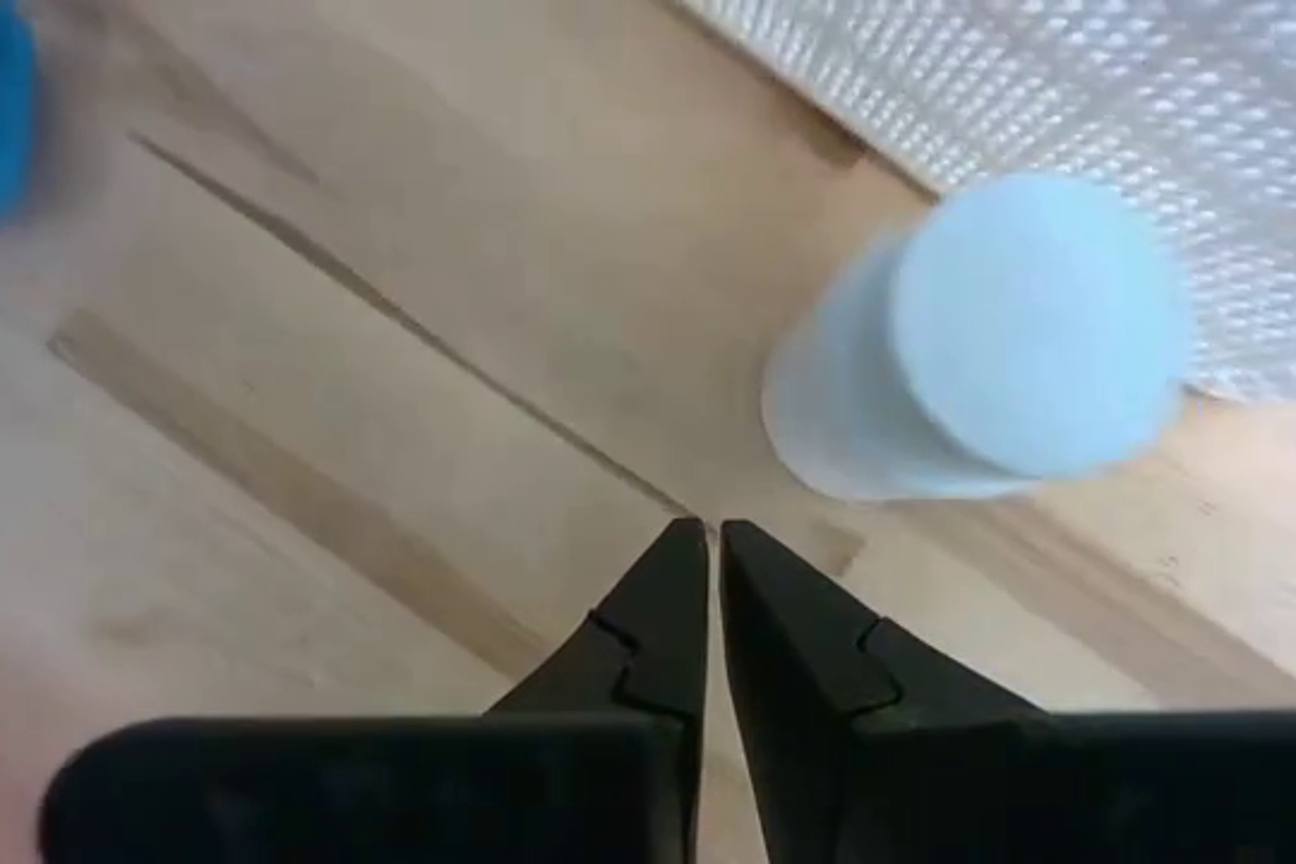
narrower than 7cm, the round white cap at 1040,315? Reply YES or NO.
YES
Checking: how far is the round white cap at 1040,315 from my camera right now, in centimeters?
Approx. 8.8cm
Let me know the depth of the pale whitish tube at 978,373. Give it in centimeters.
Approx. 8.7cm
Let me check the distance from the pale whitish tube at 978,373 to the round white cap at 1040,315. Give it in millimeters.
Approx. 10mm
